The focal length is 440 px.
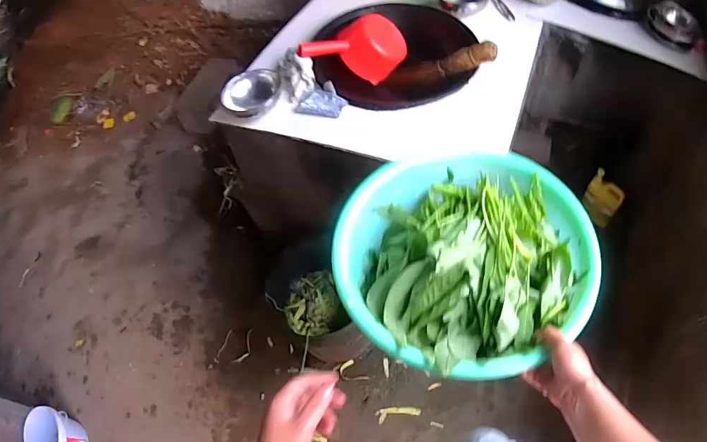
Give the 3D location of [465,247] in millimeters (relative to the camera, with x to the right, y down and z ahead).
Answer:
(143, 33, 546)

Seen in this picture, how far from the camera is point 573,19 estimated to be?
3.580 feet

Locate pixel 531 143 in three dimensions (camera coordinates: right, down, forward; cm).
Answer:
(68.5, -32.0, 159.5)

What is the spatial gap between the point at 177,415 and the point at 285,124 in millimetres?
1116

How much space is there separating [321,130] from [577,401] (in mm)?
723

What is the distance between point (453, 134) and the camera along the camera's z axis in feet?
2.949

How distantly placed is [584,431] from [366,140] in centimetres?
68.8

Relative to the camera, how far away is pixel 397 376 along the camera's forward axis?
1.367 meters

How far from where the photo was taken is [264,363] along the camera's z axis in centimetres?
145.8

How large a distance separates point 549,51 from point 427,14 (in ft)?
1.282

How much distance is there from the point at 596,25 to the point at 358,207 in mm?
1033

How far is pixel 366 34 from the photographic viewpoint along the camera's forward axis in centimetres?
102.6

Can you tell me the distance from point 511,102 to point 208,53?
1.866 metres

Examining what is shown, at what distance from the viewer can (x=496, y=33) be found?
1.051 metres

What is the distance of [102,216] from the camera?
1.842 meters

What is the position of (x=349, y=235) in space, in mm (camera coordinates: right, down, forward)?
(-6, 21, 620)

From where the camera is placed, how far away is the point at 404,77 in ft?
3.605

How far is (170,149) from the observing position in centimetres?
200.6
